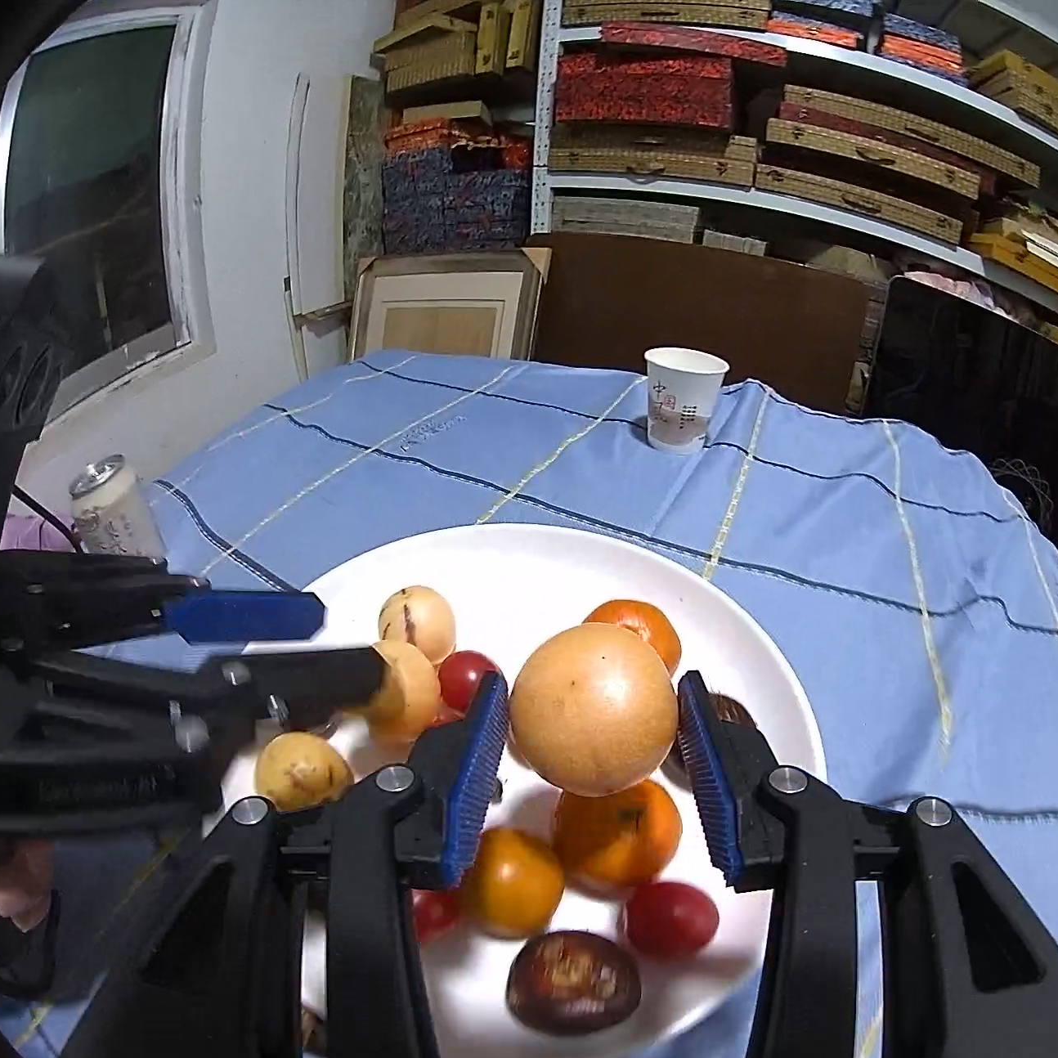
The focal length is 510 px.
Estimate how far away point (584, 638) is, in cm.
11.7
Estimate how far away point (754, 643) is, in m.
0.226
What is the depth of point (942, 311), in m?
0.847
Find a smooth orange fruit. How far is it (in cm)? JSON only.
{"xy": [647, 618], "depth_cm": 21.3}
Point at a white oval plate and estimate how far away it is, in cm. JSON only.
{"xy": [516, 585], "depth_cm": 27.0}
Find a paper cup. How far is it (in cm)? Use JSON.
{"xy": [683, 382], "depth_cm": 39.9}
